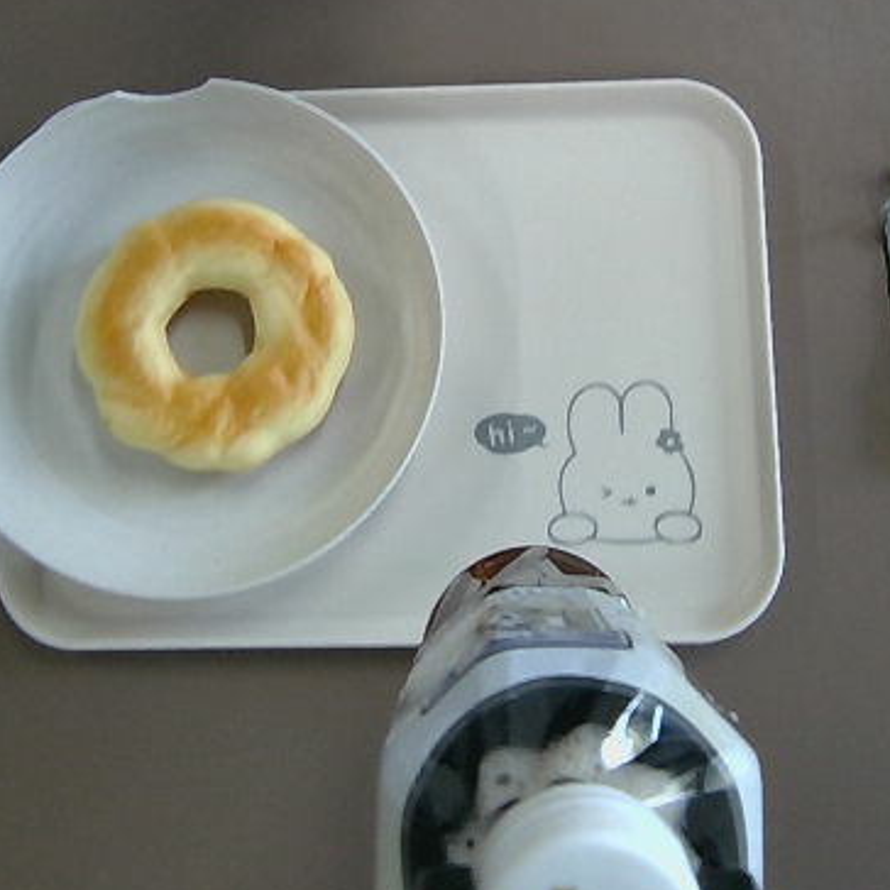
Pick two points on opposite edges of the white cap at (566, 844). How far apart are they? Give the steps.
True size ≈ 3.0 cm
Edges: (482, 844), (683, 844)
Size in pixels = 683 - 482 = 201 px
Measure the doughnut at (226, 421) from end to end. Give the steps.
True size ≈ 10.2 cm
Edges: (95, 397), (336, 276)
Size in pixels = √((336 - 95)² + (397 - 276)²) = 270 px
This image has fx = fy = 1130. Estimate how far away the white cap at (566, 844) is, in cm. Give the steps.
Distance from the camera = focal length · true size / size in pixels = 1130 · 3.0 / 201 = 16.9 cm
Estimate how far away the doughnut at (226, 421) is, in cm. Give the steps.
Distance from the camera = focal length · true size / size in pixels = 1130 · 10.2 / 270 = 42.7 cm
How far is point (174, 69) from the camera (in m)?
0.49
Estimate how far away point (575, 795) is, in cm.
16.9
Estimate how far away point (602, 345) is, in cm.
46.0
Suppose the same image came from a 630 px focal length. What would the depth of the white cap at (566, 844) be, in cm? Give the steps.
Distance from the camera = focal length · true size / size in pixels = 630 · 3.0 / 201 = 9.4 cm
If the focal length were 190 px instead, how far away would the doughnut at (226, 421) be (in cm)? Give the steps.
Distance from the camera = focal length · true size / size in pixels = 190 · 10.2 / 270 = 7.2 cm
